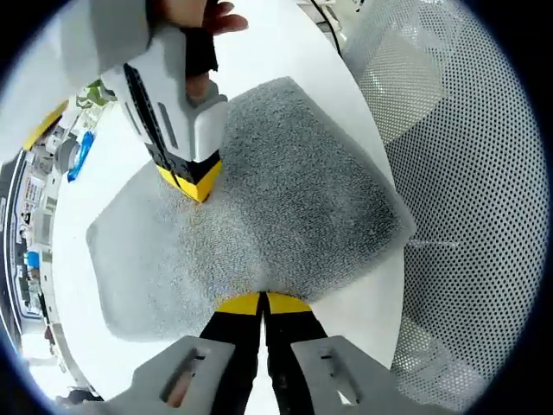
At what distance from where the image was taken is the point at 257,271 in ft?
0.410

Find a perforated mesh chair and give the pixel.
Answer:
[467,173]

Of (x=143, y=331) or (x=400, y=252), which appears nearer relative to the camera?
(x=400, y=252)

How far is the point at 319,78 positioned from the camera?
15.9 cm

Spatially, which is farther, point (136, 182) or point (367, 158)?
point (136, 182)

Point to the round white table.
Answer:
(258, 44)

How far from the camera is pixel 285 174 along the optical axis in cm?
13.6

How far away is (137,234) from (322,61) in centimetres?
29.9

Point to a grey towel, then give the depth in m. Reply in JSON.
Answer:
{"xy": [258, 207], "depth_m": 0.135}

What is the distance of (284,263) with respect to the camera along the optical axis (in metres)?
0.123

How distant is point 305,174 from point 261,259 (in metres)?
0.070

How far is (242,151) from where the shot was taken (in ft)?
0.485

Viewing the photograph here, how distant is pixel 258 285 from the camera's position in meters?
0.122

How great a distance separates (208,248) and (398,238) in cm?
14.6

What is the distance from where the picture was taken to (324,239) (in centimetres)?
12.0

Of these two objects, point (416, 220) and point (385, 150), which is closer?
point (416, 220)

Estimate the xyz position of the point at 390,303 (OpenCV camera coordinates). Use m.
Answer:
(0.089, 0.069, 0.101)

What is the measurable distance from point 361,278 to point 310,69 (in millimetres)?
222

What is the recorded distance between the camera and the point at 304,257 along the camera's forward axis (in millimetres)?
121

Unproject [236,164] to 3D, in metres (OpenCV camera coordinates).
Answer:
(-0.028, -0.038, 0.147)
